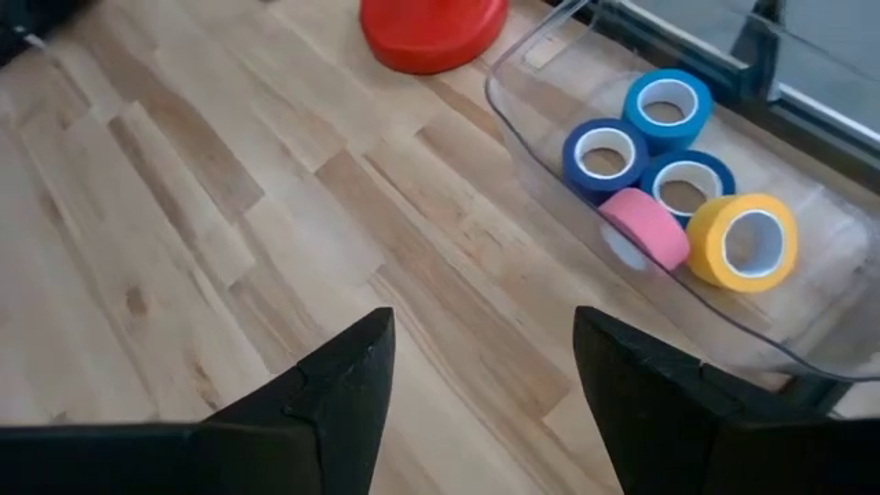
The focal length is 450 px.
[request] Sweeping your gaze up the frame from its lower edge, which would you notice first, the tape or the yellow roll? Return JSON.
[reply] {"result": "the yellow roll"}
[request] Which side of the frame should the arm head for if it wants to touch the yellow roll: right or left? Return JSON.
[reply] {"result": "right"}
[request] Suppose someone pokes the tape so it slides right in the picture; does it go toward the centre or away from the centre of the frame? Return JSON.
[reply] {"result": "away from the centre"}
